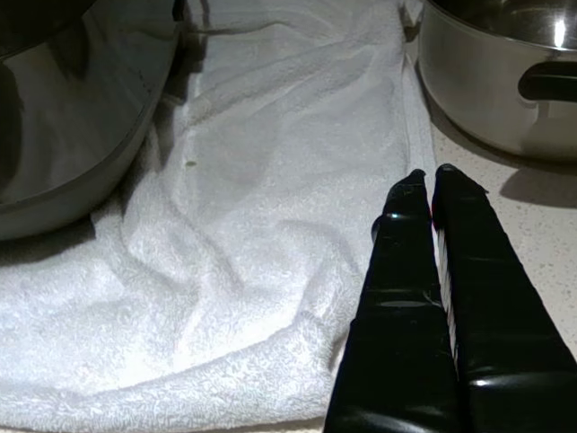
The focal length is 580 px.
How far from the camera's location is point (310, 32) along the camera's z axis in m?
0.601

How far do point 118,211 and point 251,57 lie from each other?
226 millimetres

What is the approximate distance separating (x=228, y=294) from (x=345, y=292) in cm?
7.8

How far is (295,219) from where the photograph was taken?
1.397ft

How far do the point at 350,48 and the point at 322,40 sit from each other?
3.7 cm

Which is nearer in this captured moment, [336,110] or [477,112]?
[477,112]

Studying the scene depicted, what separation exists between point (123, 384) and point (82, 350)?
0.128 feet

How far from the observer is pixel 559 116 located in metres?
0.385

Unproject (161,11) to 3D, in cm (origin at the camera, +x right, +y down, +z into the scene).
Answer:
(-10.2, -16.8, 49.8)

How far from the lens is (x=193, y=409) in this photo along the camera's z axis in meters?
0.317

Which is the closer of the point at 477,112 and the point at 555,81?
the point at 555,81

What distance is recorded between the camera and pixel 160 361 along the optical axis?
359mm

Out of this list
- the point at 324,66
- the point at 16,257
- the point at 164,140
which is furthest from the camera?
the point at 324,66

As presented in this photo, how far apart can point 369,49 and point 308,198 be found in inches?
8.01

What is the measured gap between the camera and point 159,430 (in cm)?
32.8

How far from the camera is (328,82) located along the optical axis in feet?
1.787

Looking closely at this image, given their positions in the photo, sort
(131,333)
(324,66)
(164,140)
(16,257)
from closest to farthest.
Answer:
(131,333)
(16,257)
(164,140)
(324,66)

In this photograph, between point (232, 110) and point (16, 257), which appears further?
point (232, 110)

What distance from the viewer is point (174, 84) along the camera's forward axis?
55.5 cm

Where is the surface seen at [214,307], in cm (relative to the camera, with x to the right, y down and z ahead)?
(-4.5, 5.7, 37.8)

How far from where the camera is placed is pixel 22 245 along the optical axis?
1.433 ft

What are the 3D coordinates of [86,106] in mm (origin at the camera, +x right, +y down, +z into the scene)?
(-120, -67, 376)

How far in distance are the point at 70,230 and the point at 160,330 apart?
11.5 centimetres
